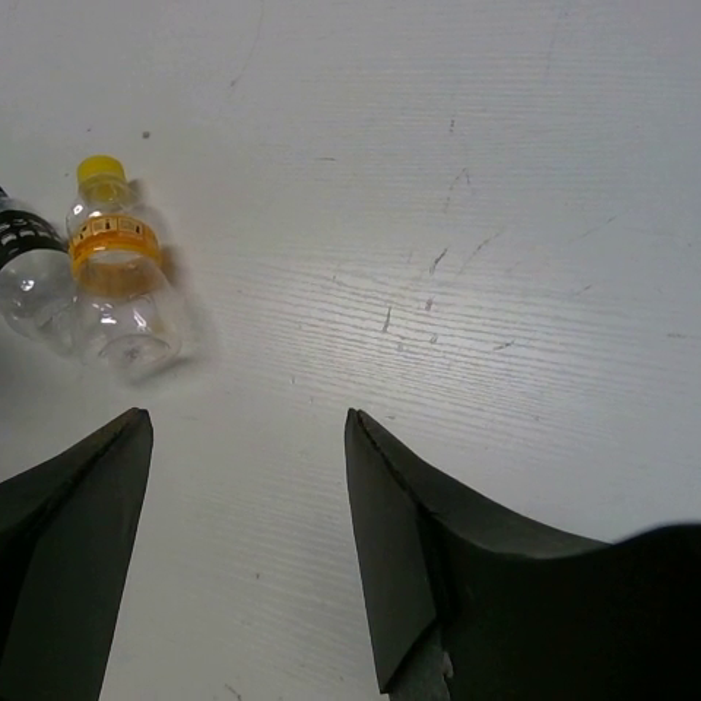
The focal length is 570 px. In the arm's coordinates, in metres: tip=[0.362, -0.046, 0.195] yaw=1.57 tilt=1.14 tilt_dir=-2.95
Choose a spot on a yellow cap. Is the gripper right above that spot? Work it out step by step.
Yellow cap: at (94, 167)
Spot straight below the gripper: (385, 456)
Error right in the picture ≈ -0.179 m
Error up in the picture ≈ 0.190 m
Picture right, in the arm's axes = (cos(yaw), sin(yaw)) = (cos(1.57), sin(1.57)) = (0.001, 1.000)
Picture up, in the arm's axes = (-sin(yaw), cos(yaw)) = (-1.000, 0.001)
Move = error right × picture right + error up × picture up = -0.179 × (0.001, 1.000) + 0.190 × (-1.000, 0.001) = (-0.190, -0.179) m
Target = tip + move = (0.362, -0.046) + (-0.190, -0.179) = (0.172, -0.225) m
Distance to move = √((-0.190)² + (-0.179)²) = 0.261 m
Lined up (within 0.02 m)? 0.261 ≥ 0.02, so no
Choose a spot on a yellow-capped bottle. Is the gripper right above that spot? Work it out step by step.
Yellow-capped bottle: at (127, 310)
Spot straight below the gripper: (385, 456)
Error right in the picture ≈ -0.151 m
Error up in the picture ≈ 0.090 m
Picture right, in the arm's axes = (cos(yaw), sin(yaw)) = (cos(1.57), sin(1.57)) = (0.001, 1.000)
Picture up, in the arm's axes = (-sin(yaw), cos(yaw)) = (-1.000, 0.001)
Move = error right × picture right + error up × picture up = -0.151 × (0.001, 1.000) + 0.090 × (-1.000, 0.001) = (-0.090, -0.151) m
Target = tip + move = (0.362, -0.046) + (-0.090, -0.151) = (0.272, -0.197) m
Distance to move = √((-0.090)² + (-0.151)²) = 0.176 m
Lined up (within 0.02 m)? 0.176 ≥ 0.02, so no
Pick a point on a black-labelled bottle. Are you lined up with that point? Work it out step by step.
Black-labelled bottle: at (16, 254)
Spot straight below the gripper: (385, 456)
Error right in the picture ≈ -0.217 m
Error up in the picture ≈ 0.125 m
Picture right, in the arm's axes = (cos(yaw), sin(yaw)) = (cos(1.57), sin(1.57)) = (0.001, 1.000)
Picture up, in the arm's axes = (-sin(yaw), cos(yaw)) = (-1.000, 0.001)
Move = error right × picture right + error up × picture up = -0.217 × (0.001, 1.000) + 0.125 × (-1.000, 0.001) = (-0.125, -0.217) m
Target = tip + move = (0.362, -0.046) + (-0.125, -0.217) = (0.237, -0.263) m
Distance to move = √((-0.125)² + (-0.217)²) = 0.250 m
Lined up (within 0.02 m)? 0.250 ≥ 0.02, so no
